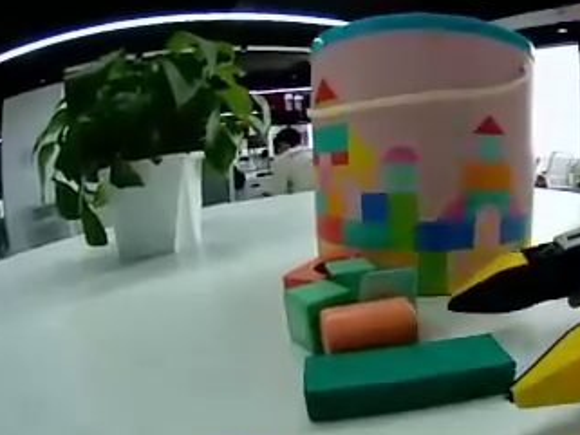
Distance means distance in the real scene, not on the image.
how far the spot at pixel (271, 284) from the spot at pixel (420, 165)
16.0 cm.
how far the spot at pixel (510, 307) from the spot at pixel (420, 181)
10.5 cm.
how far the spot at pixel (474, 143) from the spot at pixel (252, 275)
22.7 cm.
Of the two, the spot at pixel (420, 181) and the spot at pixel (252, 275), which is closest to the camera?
The spot at pixel (420, 181).
